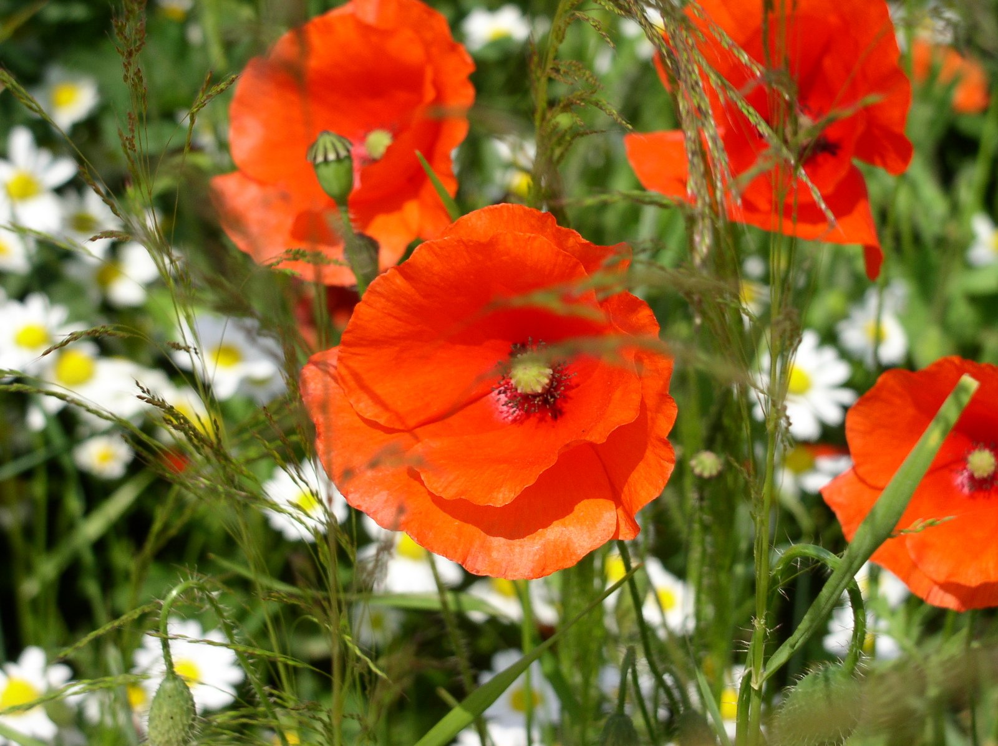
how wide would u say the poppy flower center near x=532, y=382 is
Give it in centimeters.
Something like 1.7 cm.
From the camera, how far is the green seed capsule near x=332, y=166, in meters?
0.315 m.
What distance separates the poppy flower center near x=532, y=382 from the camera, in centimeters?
About 31.3 cm.
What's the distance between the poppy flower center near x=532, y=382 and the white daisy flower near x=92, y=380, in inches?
The distance is about 9.4 in.
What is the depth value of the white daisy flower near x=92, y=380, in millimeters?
The white daisy flower near x=92, y=380 sits about 507 mm away.
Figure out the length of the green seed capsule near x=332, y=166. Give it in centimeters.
About 1.6 cm.
